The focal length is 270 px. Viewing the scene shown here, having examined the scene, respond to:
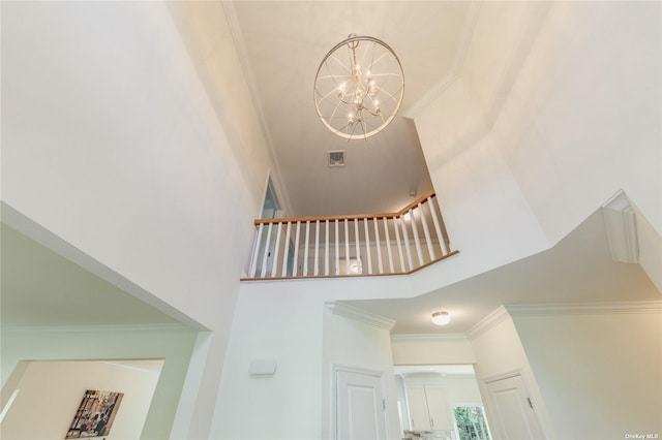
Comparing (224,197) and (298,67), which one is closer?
(224,197)

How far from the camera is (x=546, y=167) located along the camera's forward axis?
2086 mm

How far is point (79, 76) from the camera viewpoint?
4.21 ft

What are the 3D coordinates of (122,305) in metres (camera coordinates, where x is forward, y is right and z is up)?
(2.55, -1.97, -0.81)

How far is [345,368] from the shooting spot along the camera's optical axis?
9.07 ft

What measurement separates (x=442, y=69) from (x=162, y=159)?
3.56 metres

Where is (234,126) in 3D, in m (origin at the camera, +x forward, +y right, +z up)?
(3.23, -1.16, 1.12)

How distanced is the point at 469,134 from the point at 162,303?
134 inches

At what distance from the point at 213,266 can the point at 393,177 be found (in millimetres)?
3739

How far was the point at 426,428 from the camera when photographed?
23.9ft

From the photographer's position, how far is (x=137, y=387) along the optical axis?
19.4ft

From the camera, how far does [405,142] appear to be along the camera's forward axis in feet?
15.0

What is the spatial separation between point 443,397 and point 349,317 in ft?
22.3

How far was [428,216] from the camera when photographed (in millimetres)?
5750

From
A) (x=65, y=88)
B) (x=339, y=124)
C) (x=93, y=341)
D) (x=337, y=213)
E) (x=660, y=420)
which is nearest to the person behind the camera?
(x=65, y=88)

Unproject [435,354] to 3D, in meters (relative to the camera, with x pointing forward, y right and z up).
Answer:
(3.78, 1.47, -1.89)

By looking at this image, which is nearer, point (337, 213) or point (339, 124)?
point (339, 124)

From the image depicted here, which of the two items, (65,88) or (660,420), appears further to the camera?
(660,420)

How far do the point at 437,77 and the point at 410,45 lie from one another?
2.00 feet

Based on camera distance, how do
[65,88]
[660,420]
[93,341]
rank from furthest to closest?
[93,341] → [660,420] → [65,88]

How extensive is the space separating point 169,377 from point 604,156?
4029 millimetres

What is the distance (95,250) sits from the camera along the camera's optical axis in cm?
133

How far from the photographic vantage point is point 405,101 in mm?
4027
